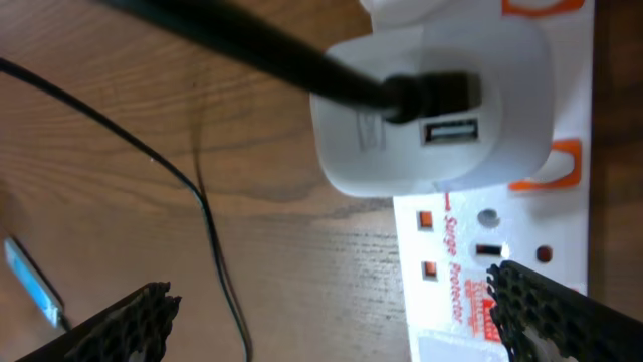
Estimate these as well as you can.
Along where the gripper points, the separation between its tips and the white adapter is 0.2 inches.
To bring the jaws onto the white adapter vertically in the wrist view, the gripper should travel 1.8 inches up.
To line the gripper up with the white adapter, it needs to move 1.6 inches to the right.
